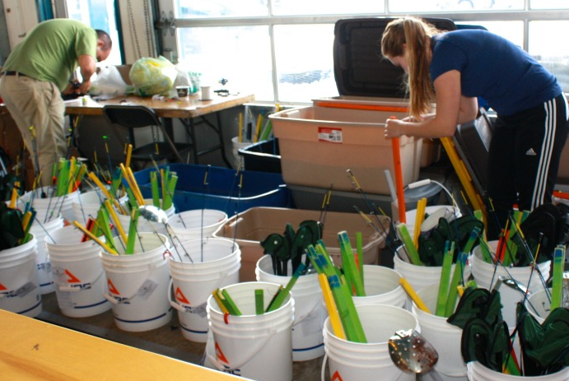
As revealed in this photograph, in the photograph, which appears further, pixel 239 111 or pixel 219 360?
pixel 239 111

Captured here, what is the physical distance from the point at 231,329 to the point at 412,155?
1401 mm

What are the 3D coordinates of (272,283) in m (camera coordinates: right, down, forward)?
(-0.03, 0.24, 1.63)

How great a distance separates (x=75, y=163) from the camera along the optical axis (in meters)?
2.66

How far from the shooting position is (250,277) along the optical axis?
2091 millimetres

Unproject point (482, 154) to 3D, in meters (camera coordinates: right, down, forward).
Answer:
(0.75, -0.14, 2.36)

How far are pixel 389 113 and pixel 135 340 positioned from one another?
1574 millimetres

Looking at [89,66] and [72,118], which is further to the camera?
[72,118]

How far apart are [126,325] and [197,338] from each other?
243 mm

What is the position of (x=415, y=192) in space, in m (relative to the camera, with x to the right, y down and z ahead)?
(0.51, 0.01, 2.41)

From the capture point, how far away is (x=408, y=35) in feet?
7.06

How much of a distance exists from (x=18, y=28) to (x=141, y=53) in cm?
131

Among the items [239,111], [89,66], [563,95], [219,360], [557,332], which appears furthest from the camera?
[239,111]

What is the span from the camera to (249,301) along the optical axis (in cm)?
165

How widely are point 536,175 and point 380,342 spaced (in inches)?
41.7

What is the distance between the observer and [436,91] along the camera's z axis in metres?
2.09

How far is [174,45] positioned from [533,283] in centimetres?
372

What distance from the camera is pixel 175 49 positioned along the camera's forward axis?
15.5 ft

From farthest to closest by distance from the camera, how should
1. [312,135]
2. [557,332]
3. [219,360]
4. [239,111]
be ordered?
1. [239,111]
2. [312,135]
3. [219,360]
4. [557,332]

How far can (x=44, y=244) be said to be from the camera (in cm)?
223

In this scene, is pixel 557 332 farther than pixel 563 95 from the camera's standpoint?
No

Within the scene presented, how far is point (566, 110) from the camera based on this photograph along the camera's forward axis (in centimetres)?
208

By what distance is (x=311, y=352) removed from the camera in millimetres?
1736
